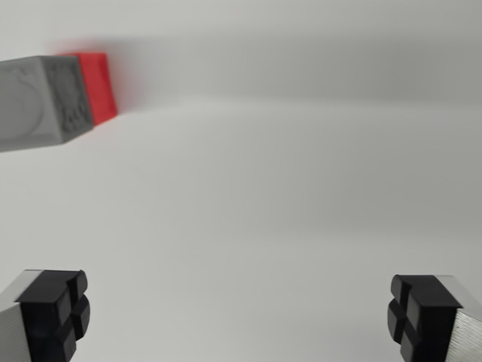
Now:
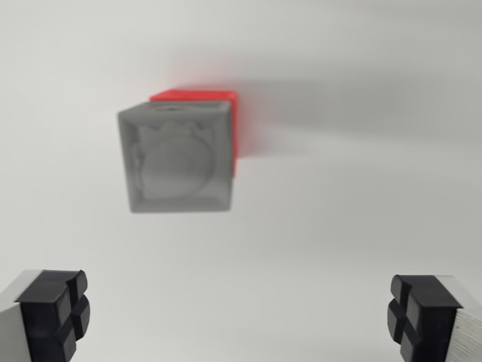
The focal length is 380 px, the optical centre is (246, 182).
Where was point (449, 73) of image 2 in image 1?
[290, 15]
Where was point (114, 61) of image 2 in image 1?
out of view
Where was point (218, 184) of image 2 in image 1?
[49, 122]
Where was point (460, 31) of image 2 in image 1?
out of view
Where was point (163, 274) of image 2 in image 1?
[74, 227]
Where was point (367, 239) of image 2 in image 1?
[249, 177]
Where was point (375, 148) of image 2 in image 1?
[239, 92]
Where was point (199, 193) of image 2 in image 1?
[36, 131]
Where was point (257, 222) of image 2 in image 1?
[149, 171]
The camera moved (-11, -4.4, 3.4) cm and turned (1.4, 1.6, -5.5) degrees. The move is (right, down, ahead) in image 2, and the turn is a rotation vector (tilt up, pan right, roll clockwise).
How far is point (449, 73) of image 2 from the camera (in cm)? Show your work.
In image 1: (290, 15)
Lens distortion: small
With the camera's turn undone = (290, 15) rotated by (-1.4, -1.6, 5.5) degrees = (294, 31)
Parallax in x = 294 - 449 = -155 px
Pixels from centre = 294 - 246 = 48 px
Depth = (focal length * move right - pixels from centre * move ahead) / parallax = (380 * (-11) - 48 * 3.4) / (-155) = (-4180 - 163.2) / (-155) = -4343.2 / (-155) = 28.0 cm
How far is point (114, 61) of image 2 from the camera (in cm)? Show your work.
In image 1: out of view, so can't triangulate
Depth ~ 28.5 cm
